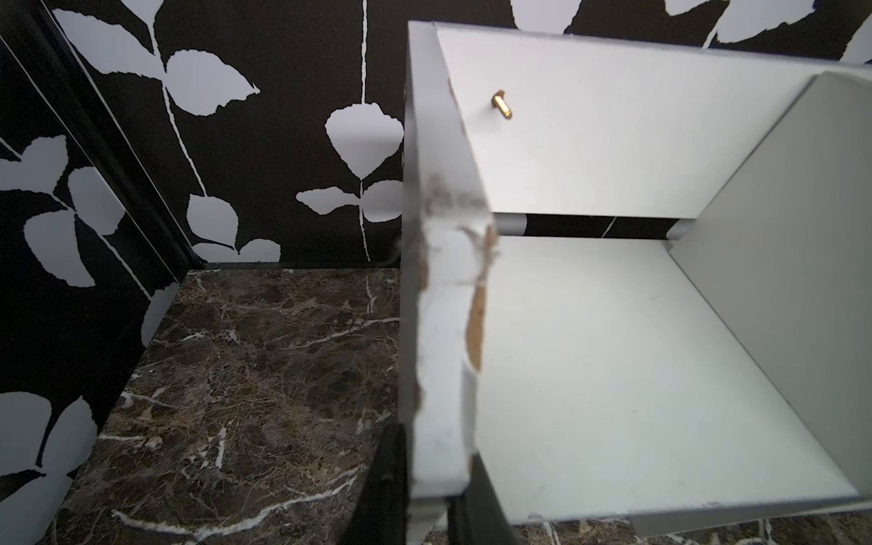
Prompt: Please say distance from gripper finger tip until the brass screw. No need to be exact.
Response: 130 millimetres

